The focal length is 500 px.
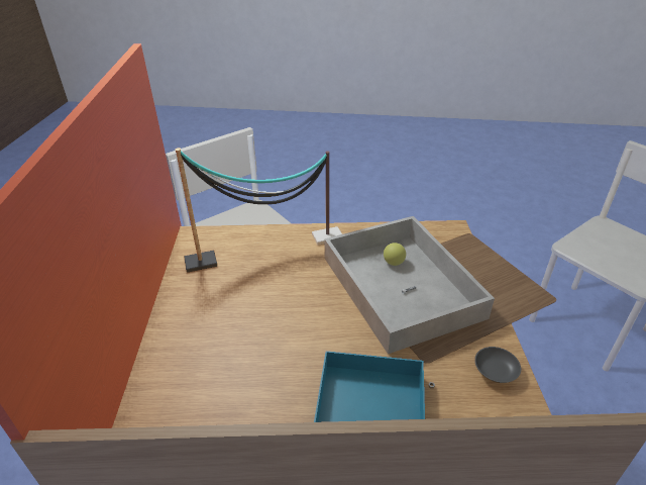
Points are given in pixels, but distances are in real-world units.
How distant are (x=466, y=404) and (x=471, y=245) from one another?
1.943 ft

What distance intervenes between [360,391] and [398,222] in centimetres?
58.3

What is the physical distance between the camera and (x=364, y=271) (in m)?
1.470

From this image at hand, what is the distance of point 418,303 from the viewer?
1.362m

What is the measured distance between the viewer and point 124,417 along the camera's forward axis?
3.598ft

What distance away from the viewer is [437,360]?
1.215 metres

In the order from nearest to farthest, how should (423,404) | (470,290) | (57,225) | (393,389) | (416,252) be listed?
1. (57,225)
2. (423,404)
3. (393,389)
4. (470,290)
5. (416,252)

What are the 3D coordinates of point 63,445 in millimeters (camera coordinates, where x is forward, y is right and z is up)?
(760, -393, -306)

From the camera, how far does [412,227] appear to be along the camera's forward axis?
5.142 feet

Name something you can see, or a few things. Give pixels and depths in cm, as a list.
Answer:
- bowl (498, 364): 119.8 cm
- bin (369, 388): 114.8 cm
- ball (395, 254): 144.6 cm

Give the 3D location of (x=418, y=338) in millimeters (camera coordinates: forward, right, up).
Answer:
(1243, 236, -239)

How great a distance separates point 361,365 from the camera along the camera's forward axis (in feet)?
3.866

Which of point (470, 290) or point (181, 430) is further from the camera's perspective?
point (470, 290)

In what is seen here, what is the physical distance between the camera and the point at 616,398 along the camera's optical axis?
2.140 metres

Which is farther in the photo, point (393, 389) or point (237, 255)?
point (237, 255)

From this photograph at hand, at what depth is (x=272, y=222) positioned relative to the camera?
7.849 feet

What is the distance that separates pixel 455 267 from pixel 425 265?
120 millimetres

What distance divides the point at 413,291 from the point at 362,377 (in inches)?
12.98
